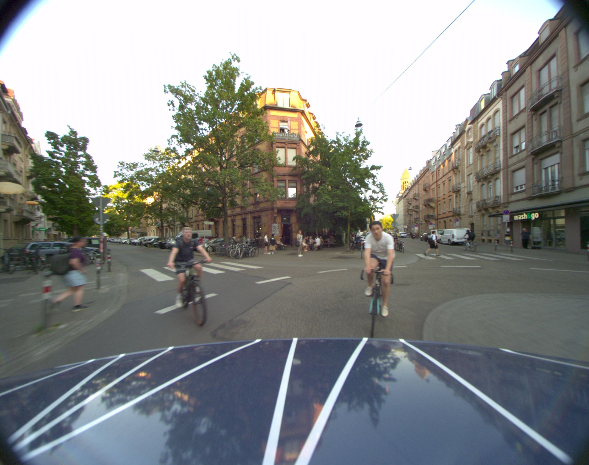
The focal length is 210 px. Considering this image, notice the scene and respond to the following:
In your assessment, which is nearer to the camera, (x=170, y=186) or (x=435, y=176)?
(x=170, y=186)

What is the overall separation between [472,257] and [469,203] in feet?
66.0

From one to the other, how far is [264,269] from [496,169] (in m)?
27.5

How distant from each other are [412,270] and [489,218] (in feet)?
73.3

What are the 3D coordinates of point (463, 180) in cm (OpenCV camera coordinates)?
(2431, -791, 3002)

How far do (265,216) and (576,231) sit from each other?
79.0 feet

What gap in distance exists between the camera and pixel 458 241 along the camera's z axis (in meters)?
23.3

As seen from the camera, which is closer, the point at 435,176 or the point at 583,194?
the point at 583,194

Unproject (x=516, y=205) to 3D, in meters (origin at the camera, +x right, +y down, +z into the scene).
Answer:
(20.41, -2.72, 19.13)

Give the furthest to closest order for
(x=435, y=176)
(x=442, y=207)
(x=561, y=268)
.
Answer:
(x=435, y=176), (x=442, y=207), (x=561, y=268)

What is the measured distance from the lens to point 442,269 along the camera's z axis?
9.45m

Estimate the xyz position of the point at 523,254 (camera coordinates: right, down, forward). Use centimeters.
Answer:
(1564, 137, 1422)

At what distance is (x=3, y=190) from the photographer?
56.7 feet

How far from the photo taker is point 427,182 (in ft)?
159

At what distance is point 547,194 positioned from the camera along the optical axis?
15167 millimetres

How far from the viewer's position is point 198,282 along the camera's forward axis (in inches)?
160

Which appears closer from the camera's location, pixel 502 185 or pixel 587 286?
pixel 587 286

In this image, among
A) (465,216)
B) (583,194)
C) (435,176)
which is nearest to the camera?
(583,194)

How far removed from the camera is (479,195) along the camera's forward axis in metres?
25.3

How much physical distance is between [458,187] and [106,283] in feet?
137

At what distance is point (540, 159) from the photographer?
53.5 ft

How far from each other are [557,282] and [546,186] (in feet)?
51.7

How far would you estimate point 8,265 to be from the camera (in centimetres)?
917
